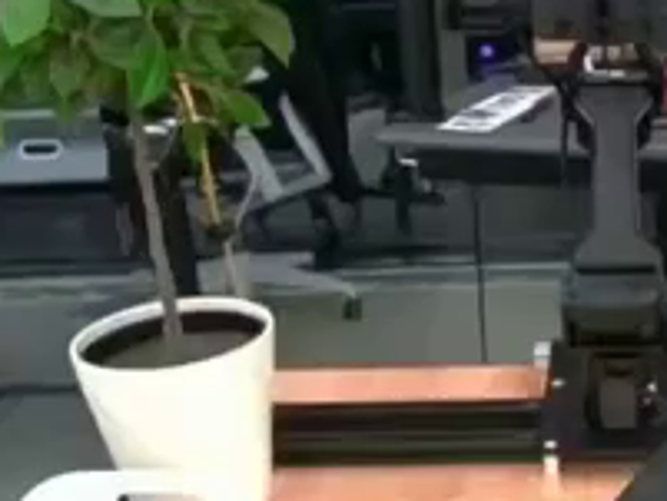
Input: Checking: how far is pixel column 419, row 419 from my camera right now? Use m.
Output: approx. 0.885 m
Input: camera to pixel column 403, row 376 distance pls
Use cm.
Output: approx. 97.8 cm
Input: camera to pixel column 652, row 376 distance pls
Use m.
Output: approx. 0.793 m
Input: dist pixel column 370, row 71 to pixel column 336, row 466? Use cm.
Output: approx. 274.6 cm
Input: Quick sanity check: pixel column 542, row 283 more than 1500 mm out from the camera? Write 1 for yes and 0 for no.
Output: 1
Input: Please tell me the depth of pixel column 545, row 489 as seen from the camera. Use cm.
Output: approx. 78.3 cm
